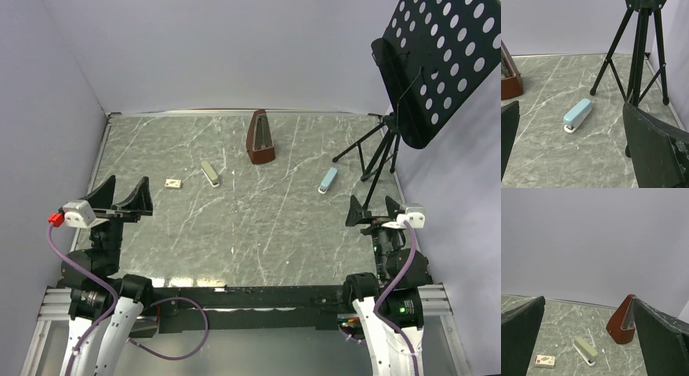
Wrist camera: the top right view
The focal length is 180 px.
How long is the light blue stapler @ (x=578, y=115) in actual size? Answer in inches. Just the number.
4.2

